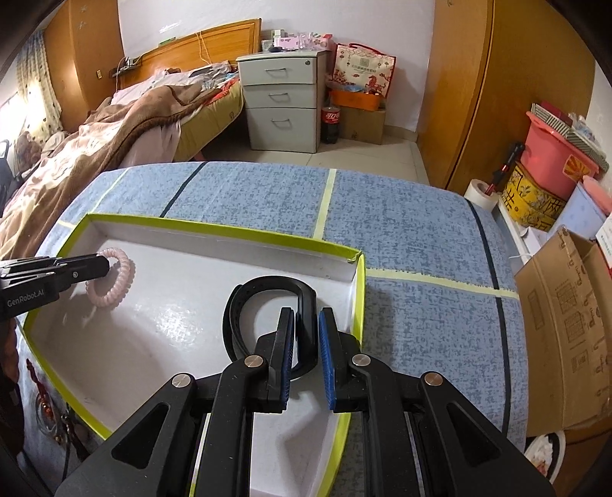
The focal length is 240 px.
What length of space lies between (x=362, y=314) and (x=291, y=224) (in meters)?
0.103

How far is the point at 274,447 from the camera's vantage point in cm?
9.5

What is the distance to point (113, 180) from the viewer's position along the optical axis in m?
0.262

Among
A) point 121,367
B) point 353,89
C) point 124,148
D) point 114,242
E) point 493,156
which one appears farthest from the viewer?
point 353,89

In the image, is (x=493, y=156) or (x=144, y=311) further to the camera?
(x=493, y=156)

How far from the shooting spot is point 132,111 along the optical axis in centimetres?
54.0

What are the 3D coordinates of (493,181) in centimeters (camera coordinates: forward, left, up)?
(65.4, -73.1, 29.3)

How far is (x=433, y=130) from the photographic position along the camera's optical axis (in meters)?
0.938

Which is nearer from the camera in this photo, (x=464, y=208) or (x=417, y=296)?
(x=417, y=296)

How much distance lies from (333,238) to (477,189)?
32.41 inches

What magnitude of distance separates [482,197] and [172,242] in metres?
0.918

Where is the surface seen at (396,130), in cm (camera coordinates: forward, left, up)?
(136.5, -63.1, 87.2)

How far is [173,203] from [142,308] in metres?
0.117

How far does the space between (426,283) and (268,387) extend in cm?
13.4

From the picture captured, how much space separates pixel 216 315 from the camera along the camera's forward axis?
14.1cm

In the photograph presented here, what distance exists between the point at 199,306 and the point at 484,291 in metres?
0.213

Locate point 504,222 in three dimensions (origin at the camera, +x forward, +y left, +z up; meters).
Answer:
(0.618, -0.727, 0.124)

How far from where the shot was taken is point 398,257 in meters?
0.167

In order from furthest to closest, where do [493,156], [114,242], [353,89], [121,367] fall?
[353,89] > [493,156] > [114,242] > [121,367]

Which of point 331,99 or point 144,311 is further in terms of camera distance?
point 331,99

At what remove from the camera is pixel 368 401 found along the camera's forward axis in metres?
0.060

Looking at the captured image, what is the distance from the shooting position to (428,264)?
0.532 feet

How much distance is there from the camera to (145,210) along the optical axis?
0.210m
